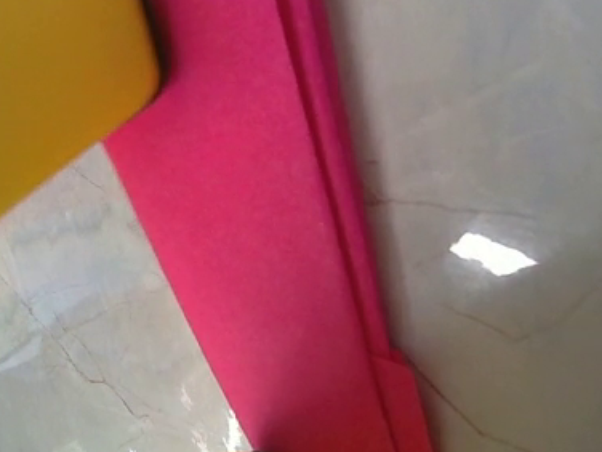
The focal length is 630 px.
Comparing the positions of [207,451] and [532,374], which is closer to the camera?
[532,374]

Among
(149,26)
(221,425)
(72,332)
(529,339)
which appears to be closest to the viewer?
(529,339)

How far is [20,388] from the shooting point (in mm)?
198

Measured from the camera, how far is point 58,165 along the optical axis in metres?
0.066

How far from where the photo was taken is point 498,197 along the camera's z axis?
55 millimetres

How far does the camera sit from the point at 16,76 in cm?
6.1

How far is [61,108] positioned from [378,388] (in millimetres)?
46

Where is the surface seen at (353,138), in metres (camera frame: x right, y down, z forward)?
(0.005, -0.009, 0.065)

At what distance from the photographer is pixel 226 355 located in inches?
3.59

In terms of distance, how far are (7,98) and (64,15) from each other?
1.1cm

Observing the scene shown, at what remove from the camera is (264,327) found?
81 mm

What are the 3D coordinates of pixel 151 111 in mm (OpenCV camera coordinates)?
(-20, -15, 84)

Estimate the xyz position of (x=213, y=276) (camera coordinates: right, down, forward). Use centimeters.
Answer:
(-1.2, 0.7, 8.7)

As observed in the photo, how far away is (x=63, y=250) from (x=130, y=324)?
2.7cm

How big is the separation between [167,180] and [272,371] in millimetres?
30

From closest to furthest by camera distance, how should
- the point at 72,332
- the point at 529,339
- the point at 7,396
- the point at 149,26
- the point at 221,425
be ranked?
1. the point at 529,339
2. the point at 149,26
3. the point at 221,425
4. the point at 72,332
5. the point at 7,396

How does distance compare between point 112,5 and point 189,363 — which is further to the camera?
point 189,363

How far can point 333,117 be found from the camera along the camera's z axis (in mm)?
64

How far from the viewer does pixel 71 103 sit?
0.217 ft

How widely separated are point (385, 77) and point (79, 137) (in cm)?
3.3

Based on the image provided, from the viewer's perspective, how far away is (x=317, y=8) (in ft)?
0.204

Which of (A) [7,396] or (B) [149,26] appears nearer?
(B) [149,26]
